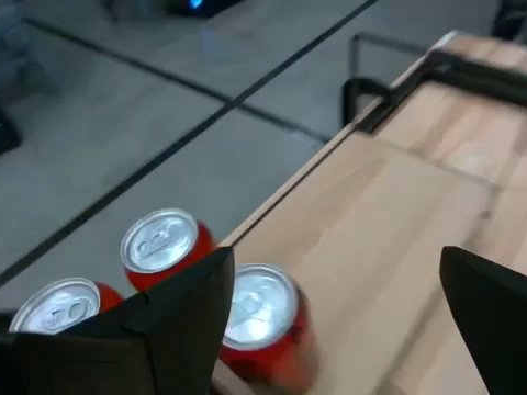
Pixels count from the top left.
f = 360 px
Prompt: How wide do my fingers need to spread to hold the silver can located at column 159, row 240?
Response: 5.4 centimetres

Prompt: Depth to the silver can located at column 159, row 240, please.
Response: 24.5 centimetres

